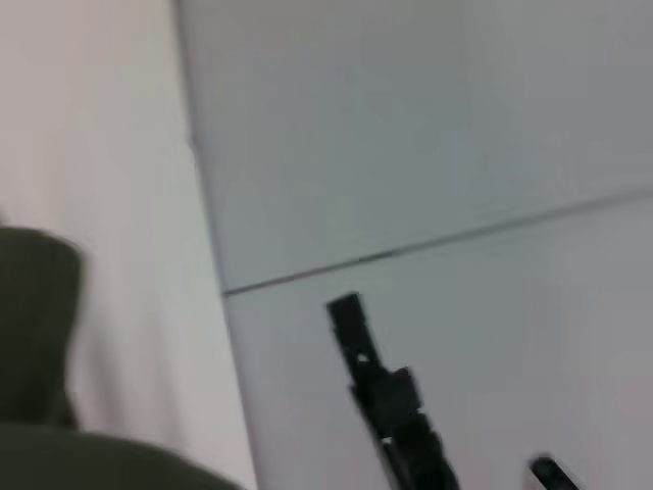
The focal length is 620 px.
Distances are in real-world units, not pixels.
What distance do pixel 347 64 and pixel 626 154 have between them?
1.038 feet

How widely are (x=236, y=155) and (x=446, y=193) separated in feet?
0.78

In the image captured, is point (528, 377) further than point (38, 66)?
Yes

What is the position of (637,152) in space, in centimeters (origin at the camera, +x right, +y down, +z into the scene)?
(33.5, -10.2, 66.3)

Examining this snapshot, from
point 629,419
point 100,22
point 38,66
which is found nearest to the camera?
point 38,66

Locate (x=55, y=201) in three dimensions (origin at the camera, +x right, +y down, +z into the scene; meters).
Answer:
(-0.149, -0.027, 0.354)

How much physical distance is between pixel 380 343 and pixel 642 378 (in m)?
0.26

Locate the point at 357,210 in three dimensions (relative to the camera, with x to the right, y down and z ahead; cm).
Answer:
(4.1, -4.2, 67.8)

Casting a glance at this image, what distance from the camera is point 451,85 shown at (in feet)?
2.27

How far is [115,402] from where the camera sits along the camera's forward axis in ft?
1.17

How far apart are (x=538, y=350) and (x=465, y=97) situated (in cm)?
28.3

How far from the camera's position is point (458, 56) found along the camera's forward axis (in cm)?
69.8

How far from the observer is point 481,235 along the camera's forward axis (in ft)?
2.17

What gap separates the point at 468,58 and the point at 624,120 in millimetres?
178

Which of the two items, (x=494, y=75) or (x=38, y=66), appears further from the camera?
(x=494, y=75)

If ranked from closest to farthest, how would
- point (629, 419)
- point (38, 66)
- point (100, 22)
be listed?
point (38, 66)
point (100, 22)
point (629, 419)

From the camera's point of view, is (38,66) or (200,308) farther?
(200,308)

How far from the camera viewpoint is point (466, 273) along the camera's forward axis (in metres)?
0.66

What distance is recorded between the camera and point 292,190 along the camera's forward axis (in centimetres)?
68.8

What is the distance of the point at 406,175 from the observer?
0.68 m

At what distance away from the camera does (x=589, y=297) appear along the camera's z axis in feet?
2.12

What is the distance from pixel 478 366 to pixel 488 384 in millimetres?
20

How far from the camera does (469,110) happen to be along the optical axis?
687mm
